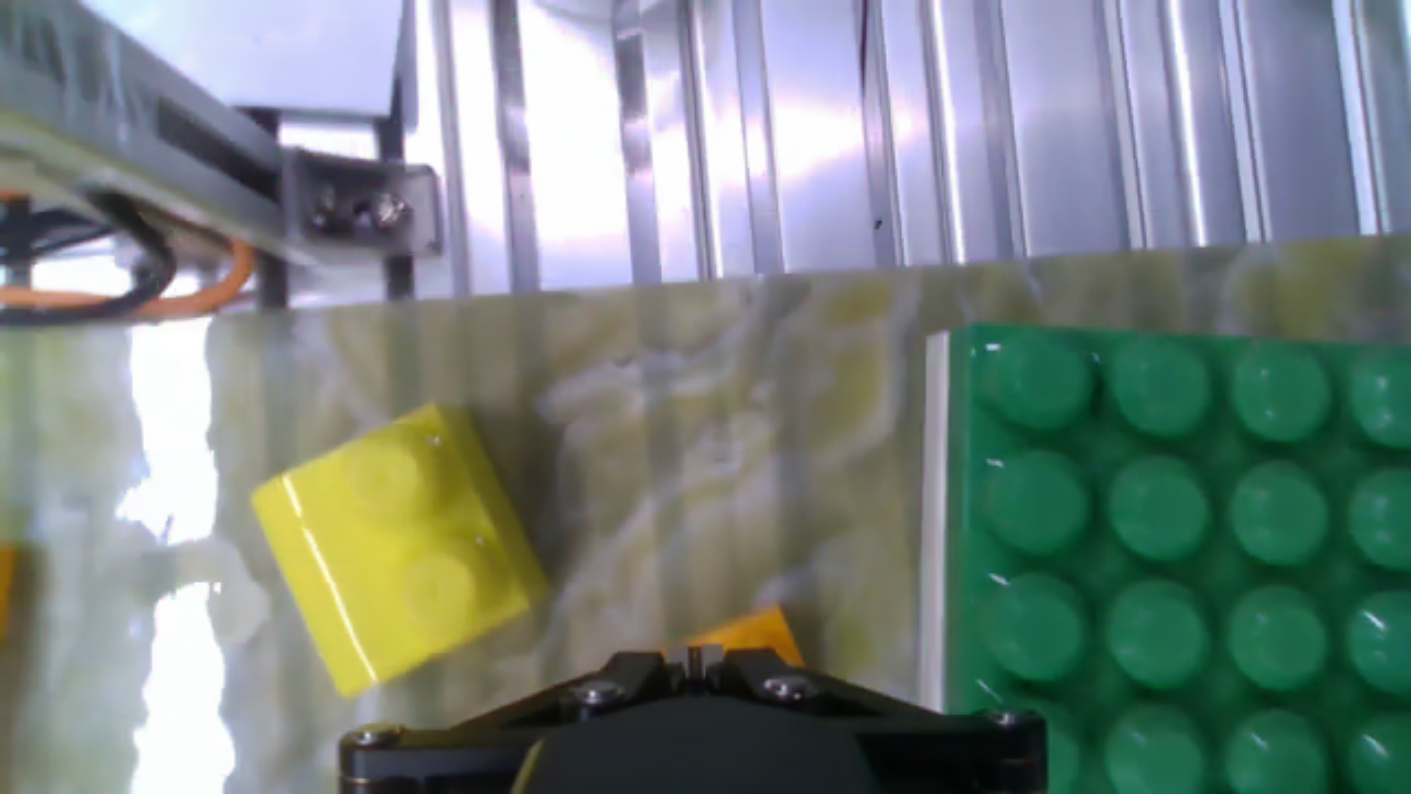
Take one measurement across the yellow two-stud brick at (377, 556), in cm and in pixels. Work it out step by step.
Real span ~ 6.3 cm
Edges: (295, 596), (504, 496)
Apparent span = sqrt((504 - 295)**2 + (596 - 496)**2) = 232 px
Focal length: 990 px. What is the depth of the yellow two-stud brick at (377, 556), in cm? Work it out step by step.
Depth = focal length * real span / apparent span = 990 * 6.3 / 232 = 26.9 cm
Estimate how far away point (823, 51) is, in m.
0.33
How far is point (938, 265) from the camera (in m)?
0.32
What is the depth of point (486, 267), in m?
0.32
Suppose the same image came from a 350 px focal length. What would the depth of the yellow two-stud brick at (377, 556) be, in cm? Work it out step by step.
Depth = focal length * real span / apparent span = 350 * 6.3 / 232 = 9.5 cm
